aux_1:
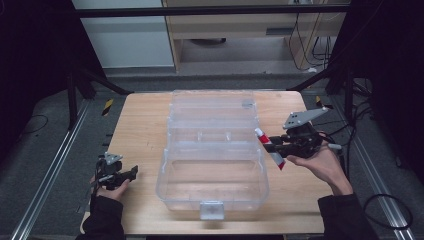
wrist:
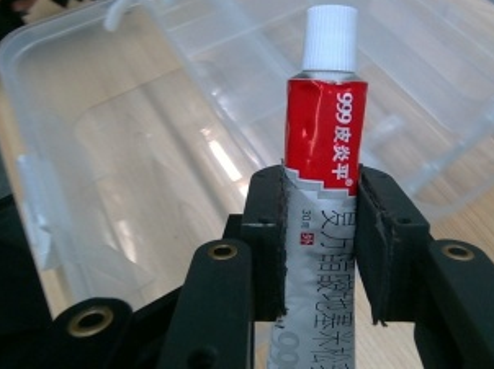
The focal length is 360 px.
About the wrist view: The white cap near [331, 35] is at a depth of 3.7 inches.
